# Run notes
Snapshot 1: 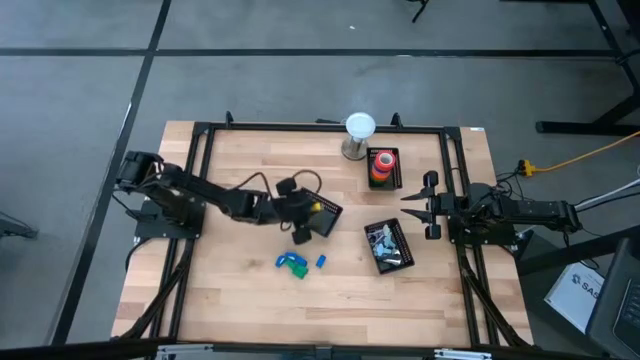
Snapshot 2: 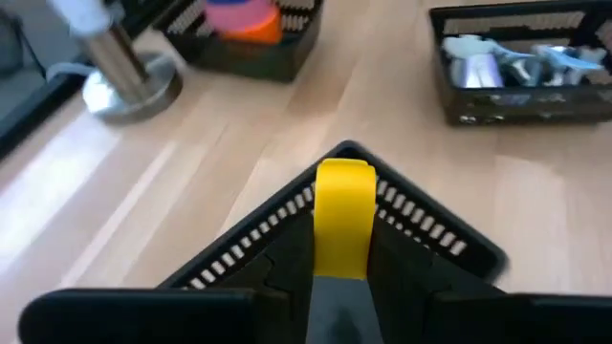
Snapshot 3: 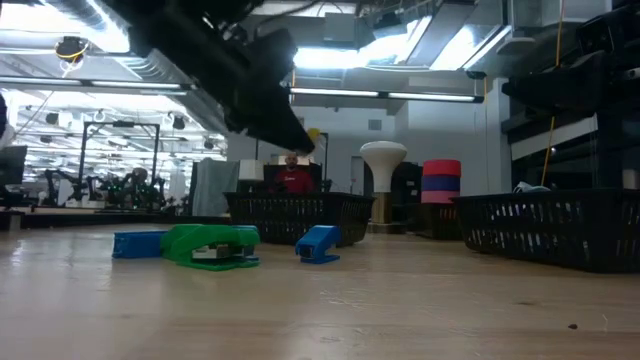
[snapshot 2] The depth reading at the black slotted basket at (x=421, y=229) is 7.4 inches.
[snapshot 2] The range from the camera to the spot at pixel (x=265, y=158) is 10.6 inches.
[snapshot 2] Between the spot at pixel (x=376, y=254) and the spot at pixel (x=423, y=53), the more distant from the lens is the spot at pixel (x=423, y=53).
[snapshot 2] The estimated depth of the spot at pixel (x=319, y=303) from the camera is 7.8 inches.
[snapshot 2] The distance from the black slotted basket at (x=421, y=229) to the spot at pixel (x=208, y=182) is 6.7 inches.
